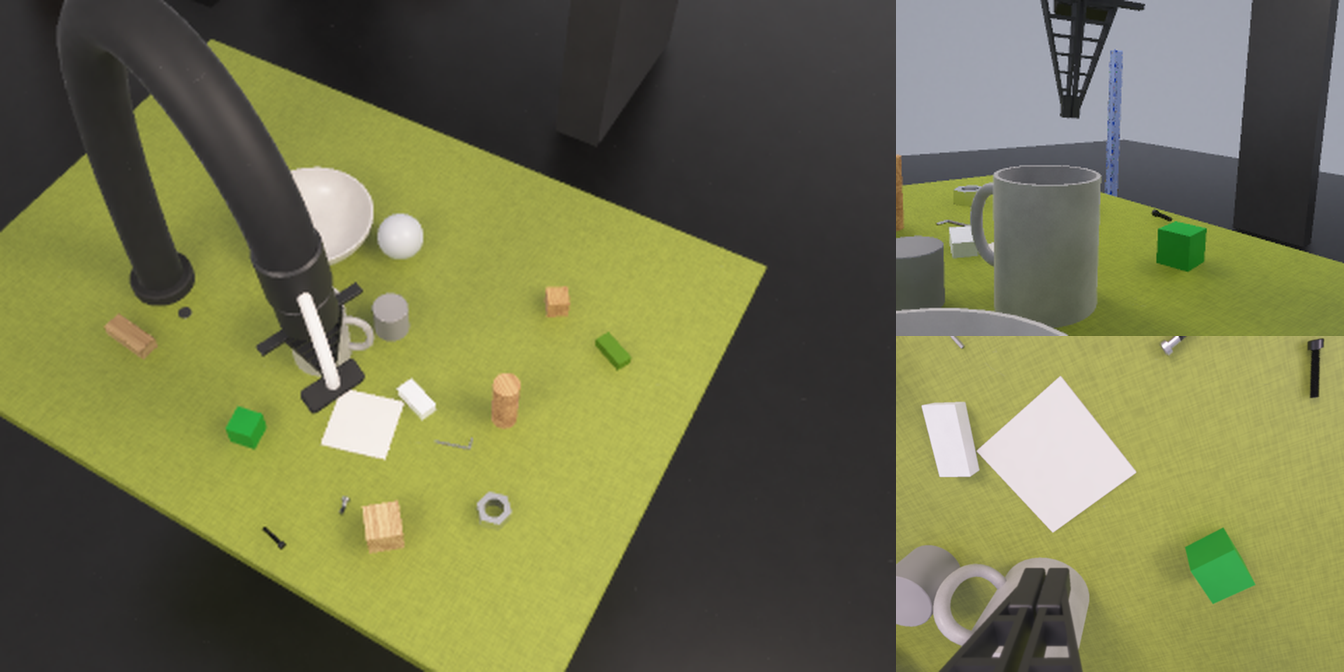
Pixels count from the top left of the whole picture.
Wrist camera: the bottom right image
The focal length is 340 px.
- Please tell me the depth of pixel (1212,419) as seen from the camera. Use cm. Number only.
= 24.1
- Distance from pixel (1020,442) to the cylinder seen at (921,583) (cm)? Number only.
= 13.2
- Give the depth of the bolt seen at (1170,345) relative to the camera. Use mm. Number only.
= 217
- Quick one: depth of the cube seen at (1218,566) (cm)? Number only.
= 24.8
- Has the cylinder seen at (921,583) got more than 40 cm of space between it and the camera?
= no
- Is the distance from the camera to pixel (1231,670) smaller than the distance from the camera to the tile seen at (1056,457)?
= no
